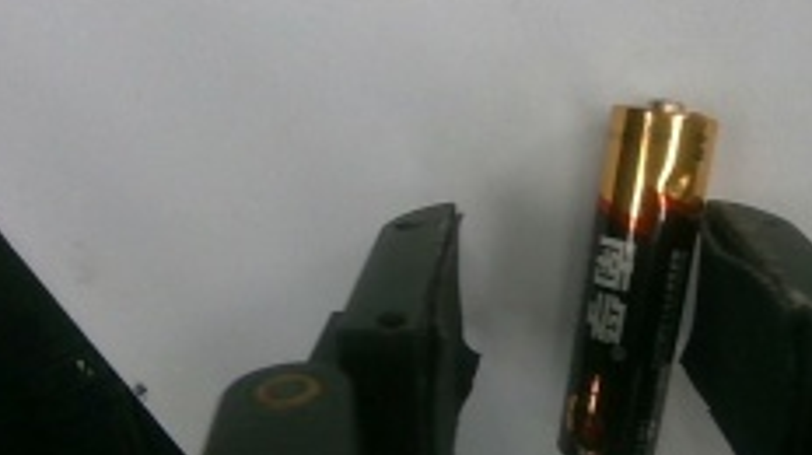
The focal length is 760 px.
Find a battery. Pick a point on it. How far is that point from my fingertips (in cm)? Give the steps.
Where the fingertips would meet: at (584, 327), depth ≈ 11.2 cm
Battery: at (663, 138), depth ≈ 9.7 cm
Forward = object depth - fingertip depth = 9.7 - 11.2 = -1.5 cm
Right of the fingertips ≈ 0.9 cm
Down from the fingertips ≈ -2.5 cm
Straight-line distance = √(forward² + right² + down²) = √((-1.5)² + 0.9² + (-2.5)²) = 3.1 cm
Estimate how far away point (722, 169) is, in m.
0.109
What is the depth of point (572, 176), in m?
0.110
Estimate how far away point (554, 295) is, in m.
0.113
